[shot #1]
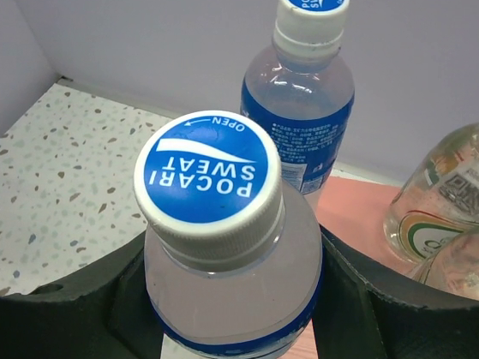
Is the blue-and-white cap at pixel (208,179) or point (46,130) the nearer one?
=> the blue-and-white cap at pixel (208,179)
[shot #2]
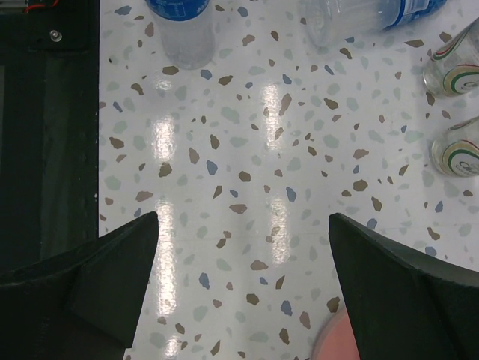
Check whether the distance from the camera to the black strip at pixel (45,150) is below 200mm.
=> no
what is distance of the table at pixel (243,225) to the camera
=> approx. 357mm
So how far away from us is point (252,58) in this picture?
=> approx. 380mm
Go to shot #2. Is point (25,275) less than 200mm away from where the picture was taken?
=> yes
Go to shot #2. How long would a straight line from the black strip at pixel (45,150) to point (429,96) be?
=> approx. 491mm
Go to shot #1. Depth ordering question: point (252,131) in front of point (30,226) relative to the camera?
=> yes
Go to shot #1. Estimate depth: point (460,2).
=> approx. 461mm
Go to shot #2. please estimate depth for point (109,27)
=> approx. 376mm
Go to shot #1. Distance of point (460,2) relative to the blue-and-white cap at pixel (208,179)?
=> approx. 561mm
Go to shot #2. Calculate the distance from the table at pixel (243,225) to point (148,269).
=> approx. 226mm
